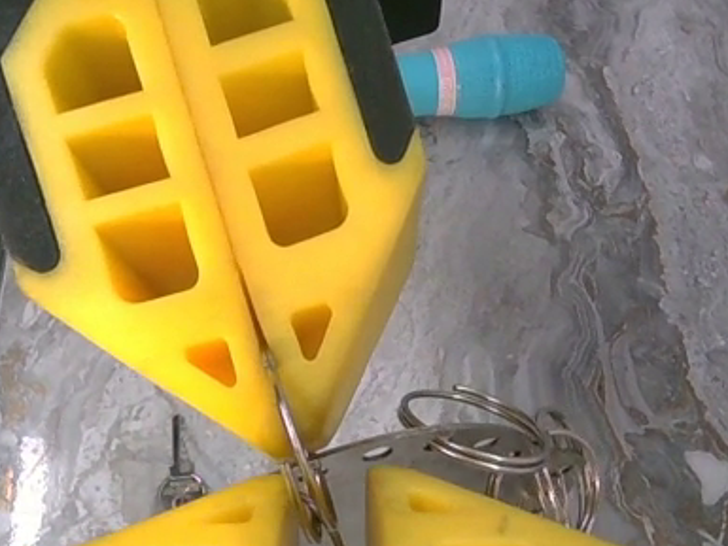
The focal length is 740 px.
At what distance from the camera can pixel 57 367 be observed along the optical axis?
312 mm

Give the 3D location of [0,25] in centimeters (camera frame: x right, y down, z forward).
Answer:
(-4.3, -2.9, 8.3)

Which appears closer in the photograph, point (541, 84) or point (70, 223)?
point (70, 223)

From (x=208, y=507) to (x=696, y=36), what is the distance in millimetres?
485

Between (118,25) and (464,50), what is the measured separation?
324mm

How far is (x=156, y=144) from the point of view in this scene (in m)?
0.088

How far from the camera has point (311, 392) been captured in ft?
0.286

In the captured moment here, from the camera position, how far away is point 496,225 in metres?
0.372

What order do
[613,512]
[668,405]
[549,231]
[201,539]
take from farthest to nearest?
[549,231], [668,405], [613,512], [201,539]

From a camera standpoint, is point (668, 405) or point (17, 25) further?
point (668, 405)

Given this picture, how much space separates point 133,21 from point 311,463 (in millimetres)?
58

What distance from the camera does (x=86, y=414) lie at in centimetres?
30.1

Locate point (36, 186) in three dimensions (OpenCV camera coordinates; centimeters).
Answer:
(-3.8, -1.0, 8.3)

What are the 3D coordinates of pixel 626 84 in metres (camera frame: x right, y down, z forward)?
(0.156, -0.113, 0.440)

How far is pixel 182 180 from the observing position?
0.278ft

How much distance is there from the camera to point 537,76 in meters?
0.389

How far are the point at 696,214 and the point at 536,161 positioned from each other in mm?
85

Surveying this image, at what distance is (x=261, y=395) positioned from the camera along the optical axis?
3.38 inches

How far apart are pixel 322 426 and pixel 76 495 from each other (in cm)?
23.1

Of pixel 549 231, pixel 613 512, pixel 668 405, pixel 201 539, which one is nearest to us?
pixel 201 539

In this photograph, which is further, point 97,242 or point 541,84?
point 541,84

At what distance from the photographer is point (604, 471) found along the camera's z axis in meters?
0.302
